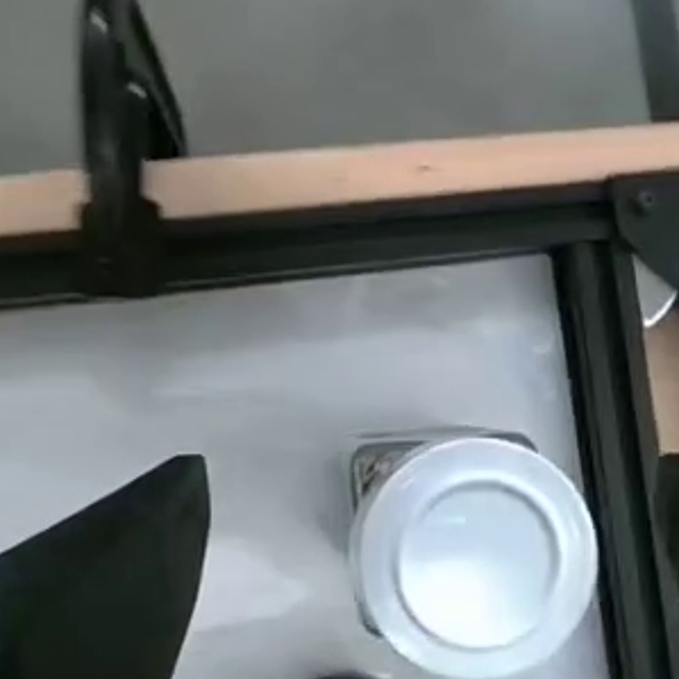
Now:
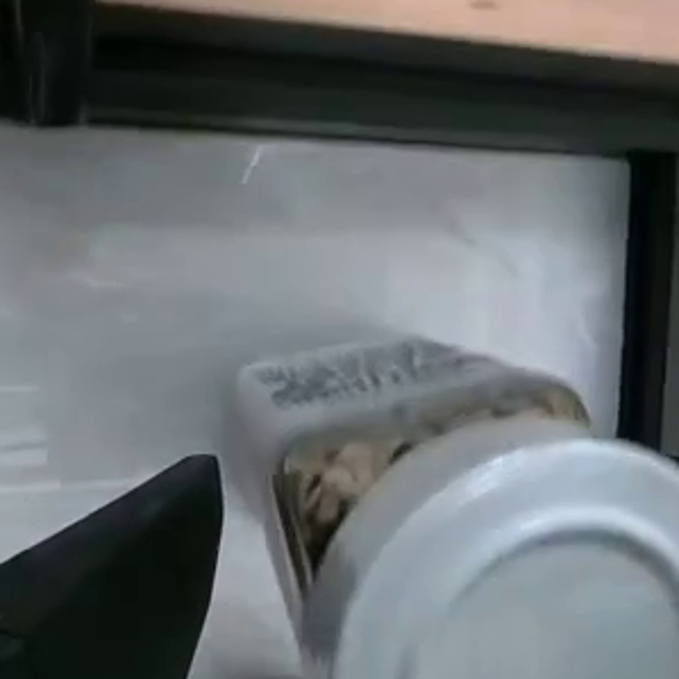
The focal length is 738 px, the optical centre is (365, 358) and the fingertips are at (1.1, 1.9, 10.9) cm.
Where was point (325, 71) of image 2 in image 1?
[318, 234]
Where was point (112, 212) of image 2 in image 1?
[197, 345]
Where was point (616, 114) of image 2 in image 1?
[531, 224]
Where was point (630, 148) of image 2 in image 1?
[542, 246]
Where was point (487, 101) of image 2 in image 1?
[428, 233]
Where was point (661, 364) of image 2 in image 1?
[591, 393]
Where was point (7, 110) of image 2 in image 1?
[117, 292]
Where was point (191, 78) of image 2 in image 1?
[234, 253]
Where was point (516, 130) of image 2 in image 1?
[452, 248]
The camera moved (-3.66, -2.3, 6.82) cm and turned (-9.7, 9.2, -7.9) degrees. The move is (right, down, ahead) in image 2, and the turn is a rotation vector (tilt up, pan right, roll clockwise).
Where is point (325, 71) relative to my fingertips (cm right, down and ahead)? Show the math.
Match in image 1: (318, 234)
Lens distortion: small
Corrected for the turn = (318, 234) rotated by (9.7, -9.2, 7.9) degrees = (220, 82)
Shift in x = 220 − 325 = -105 px
Pixels from centre = 220 − 365 = -145 px
Depth = (focal length × move right − pixels from centre × move ahead) / shift = (738 × (-3.66) − (-145) × 6.82) / (-105) = (-2701.08 − (-988.9)) / (-105) = -1712.18 / (-105) = 16.3 cm
Right of the camera = (x − centre x) × depth / focal length = (325 − 365) × 16.3 / 738 = -0.9 cm
Down from the camera = (y − centre y) × depth / focal length = (71 − 358) × 16.3 / 738 = -6.3 cm
From the fingertips = (right, down, depth) − fingertips = (-0.9, -6.3, 16.3) − (1.1, 1.9, 10.9) = (-2.0, -8.2, 5.4) cm
If I closed now, would that point be between the fingertips? no
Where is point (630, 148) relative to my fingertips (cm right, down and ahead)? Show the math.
Match in image 1: (542, 246)
Lens distortion: small
Corrected for the turn = (542, 246) rotated by (9.7, -9.2, 7.9) degrees = (447, 137)
Shift in x = 447 − 630 = -183 px
Pixels from centre = 447 − 365 = 82 px
Depth = (focal length × move right − pixels from centre × move ahead) / shift = (738 × (-3.66) − 82 × 6.82) / (-183) = (-2701.08 − 559.24) / (-183) = -3260.32 / (-183) = 17.8 cm
Right of the camera = (x − centre x) × depth / focal length = (630 − 365) × 17.8 / 738 = 6.4 cm
Down from the camera = (y − centre y) × depth / focal length = (148 − 358) × 17.8 / 738 = -5.1 cm
From the fingertips = (right, down, depth) − fingertips = (6.4, -5.1, 17.8) − (1.1, 1.9, 10.9) = (5.3, -7.0, 6.9) cm
If I closed now, would that point be between the fingertips? no
